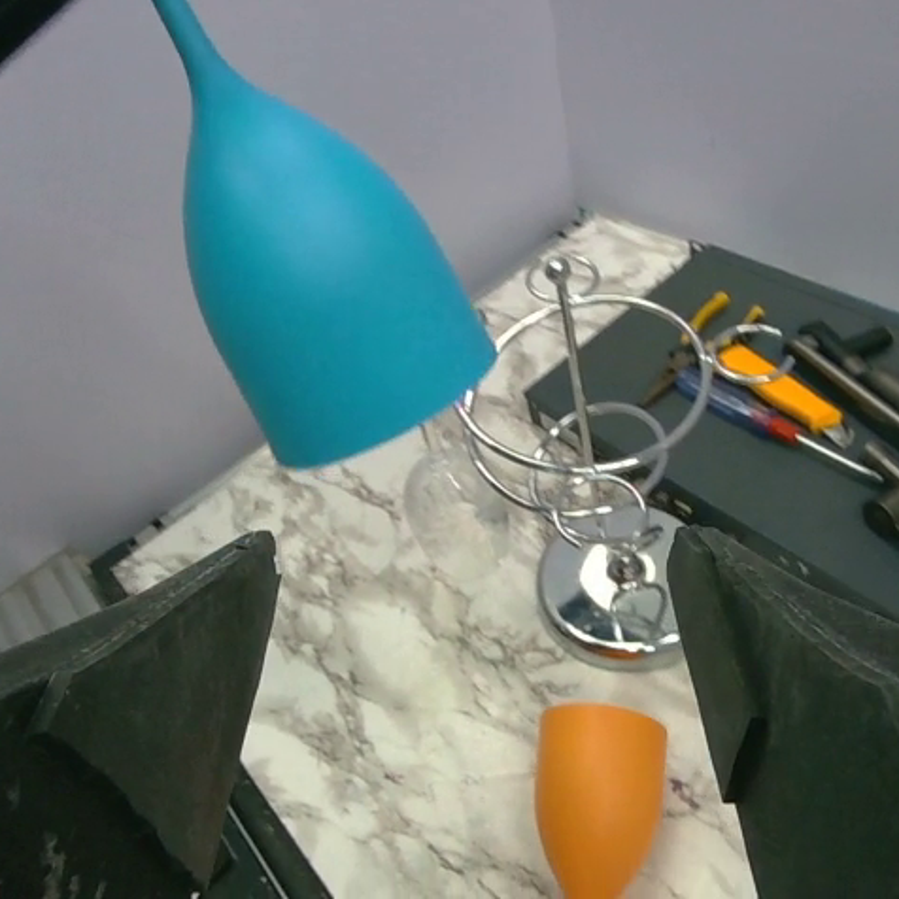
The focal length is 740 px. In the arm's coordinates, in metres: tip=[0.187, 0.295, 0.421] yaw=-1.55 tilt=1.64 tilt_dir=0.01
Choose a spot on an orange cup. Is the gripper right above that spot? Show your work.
Orange cup: at (599, 780)
Where the gripper would land: below the image
Error right in the image ≈ 0.003 m
Error up in the image ≈ 0.074 m
Image right, in the arm's axes = (cos(yaw), sin(yaw)) = (cos(-1.55), sin(-1.55)) = (0.021, -1.000)
Image up, in the arm's axes = (-sin(yaw), cos(yaw)) = (1.000, 0.021)
Move = error right × image right + error up × image up = 0.003 × (0.021, -1.000) + 0.074 × (1.000, 0.021) = (0.074, -0.001) m
New position = tip + move = (0.187, 0.295) + (0.074, -0.001) = (0.261, 0.294) m
Length of the move = √(0.074² + (-0.001)²) = 0.074 m
Lined up (within 0.02 m)? 0.074 ≥ 0.02, so no
